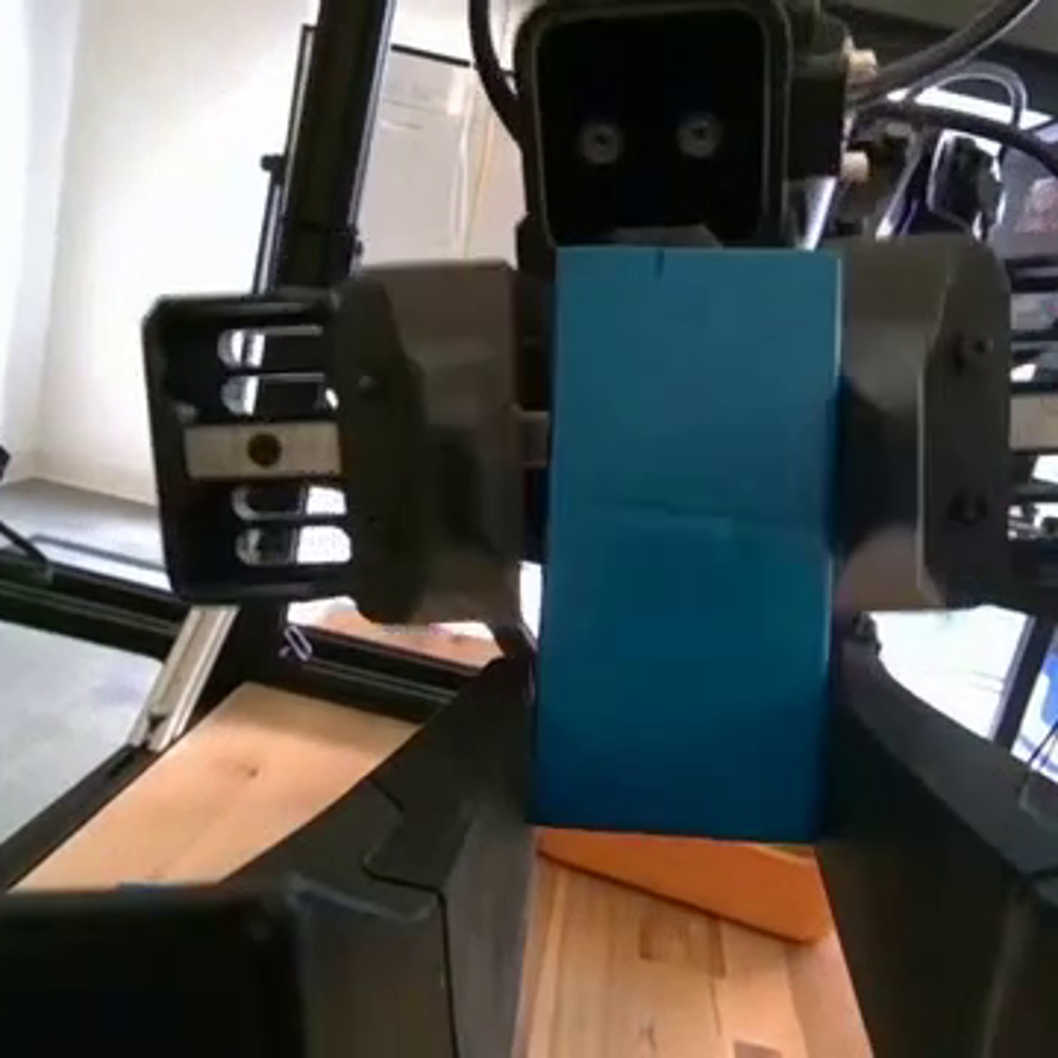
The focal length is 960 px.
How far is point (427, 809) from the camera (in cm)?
6.9
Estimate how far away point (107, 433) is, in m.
3.52
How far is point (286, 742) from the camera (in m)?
0.57
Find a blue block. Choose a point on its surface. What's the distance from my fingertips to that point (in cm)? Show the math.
Where the fingertips would meet: pixel (681, 692), depth: about 10.9 cm
Blue block: pixel (683, 665), depth: about 9.6 cm
Ahead = object depth - fingertip depth = 9.6 - 10.9 = -1.3 cm
Right of the fingertips: about -0.1 cm
Down from the fingertips: about -0.5 cm
Distance = sqrt(ahead^2 + right^2 + down^2) = sqrt((-1.3)^2 + (-0.1)^2 + (-0.5)^2) = 1.4 cm
